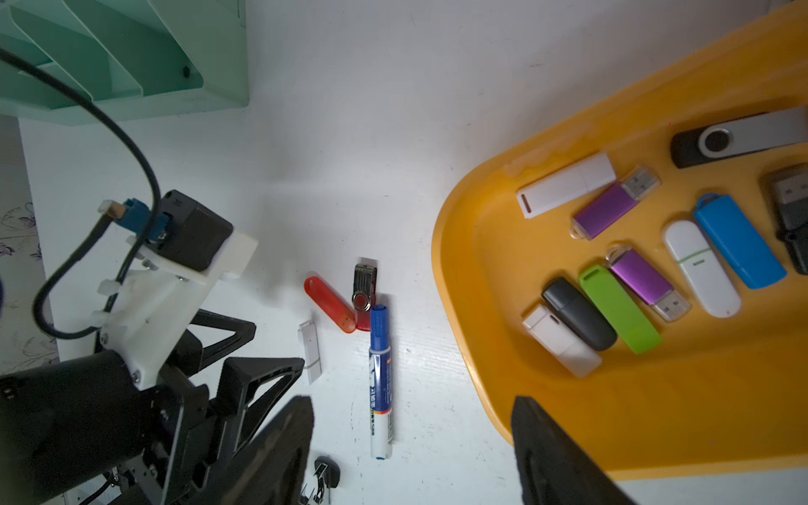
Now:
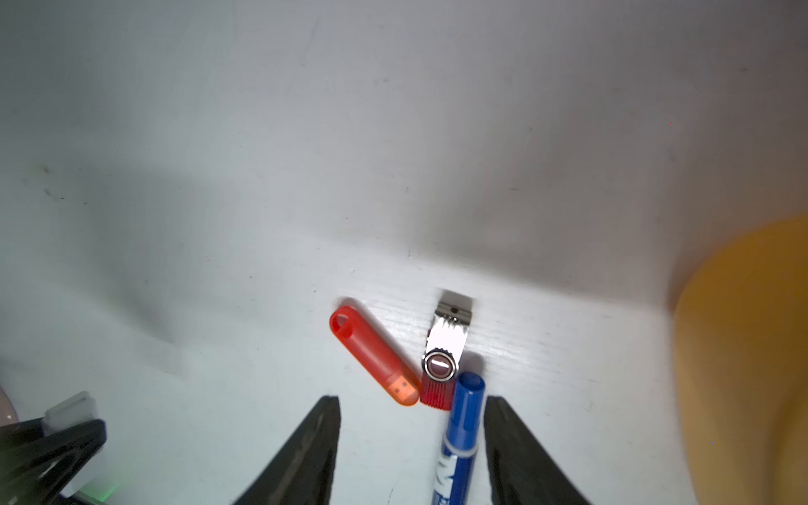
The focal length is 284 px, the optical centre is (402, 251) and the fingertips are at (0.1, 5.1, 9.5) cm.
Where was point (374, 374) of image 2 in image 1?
[330, 316]
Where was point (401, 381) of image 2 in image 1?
[345, 317]
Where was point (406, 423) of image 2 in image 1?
[354, 350]
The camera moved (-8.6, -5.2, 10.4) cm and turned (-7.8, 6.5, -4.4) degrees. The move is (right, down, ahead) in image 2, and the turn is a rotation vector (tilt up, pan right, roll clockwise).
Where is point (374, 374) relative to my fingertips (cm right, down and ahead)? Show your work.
Match in image 1: (330, 316)
Lens distortion: small
With the camera's turn undone = (330, 316) rotated by (7.8, -6.5, 4.4) degrees = (293, 271)
Parallax in y = 271 - 374 = -103 px
Pixels from centre = 271 - 251 = 20 px
Depth = (focal length × move down - pixels from centre × move ahead) / parallax = (284 × (-5.2) - 20 × 10.4) / (-103) = (-1476.8 - 208) / (-103) = -1684.8 / (-103) = 16.4 cm
Right of the camera ≈ -1.6 cm
Down from the camera ≈ 6.6 cm
Offset = (right, down, depth) - fingertips = (-1.6, 6.6, 16.4) - (0.1, 5.1, 9.5) = (-1.7, 1.5, 6.9) cm
Between the fingers? no
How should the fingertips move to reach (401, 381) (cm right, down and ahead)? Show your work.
Match in image 1: (345, 317)
Lens distortion: small
With the camera's turn undone = (345, 317) rotated by (7.8, -6.5, 4.4) degrees = (309, 273)
Parallax in y = 273 - 381 = -108 px
Pixels from centre = 273 - 251 = 22 px
Depth = (focal length × move down - pixels from centre × move ahead) / parallax = (284 × (-5.2) - 22 × 10.4) / (-108) = (-1476.8 - 228.8) / (-108) = -1705.6 / (-108) = 15.8 cm
Right of the camera ≈ -0.1 cm
Down from the camera ≈ 6.8 cm
Offset = (right, down, depth) - fingertips = (-0.1, 6.8, 15.8) - (0.1, 5.1, 9.5) = (-0.2, 1.7, 6.3) cm
Between the fingers? no
